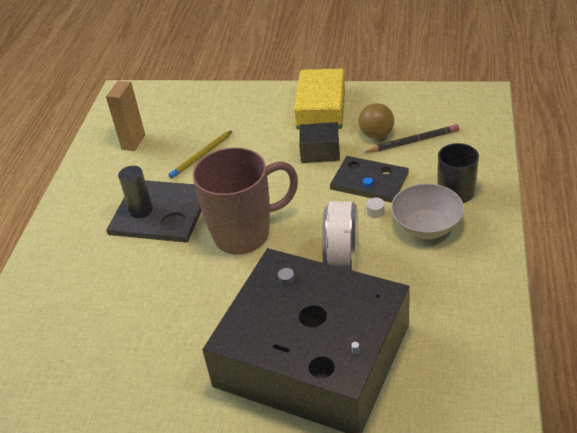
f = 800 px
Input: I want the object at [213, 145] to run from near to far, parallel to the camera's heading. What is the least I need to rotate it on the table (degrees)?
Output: around 46 degrees
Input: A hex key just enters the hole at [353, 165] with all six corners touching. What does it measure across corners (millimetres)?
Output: around 15 mm
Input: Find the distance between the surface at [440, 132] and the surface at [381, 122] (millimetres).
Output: around 84 mm
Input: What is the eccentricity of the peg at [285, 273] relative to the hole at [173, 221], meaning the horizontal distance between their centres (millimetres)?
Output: around 214 mm
